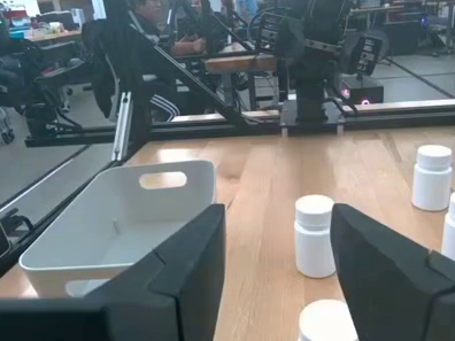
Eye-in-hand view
[request] From which side should air be blown at the bottle at (x=433, y=168) to move it toward the photo's middle, left or right?
(a) left
(b) right
[reply] (b) right
[request] Working rightmost-first in the camera view, which should be grasped before the other, the bottle at (x=433, y=168) or the cap at (x=313, y=206)?
(a) the bottle
(b) the cap
[reply] (a) the bottle
[request] To turn away from the cap at (x=313, y=206), should the wrist camera pan right or left?
(a) left
(b) right
[reply] (a) left
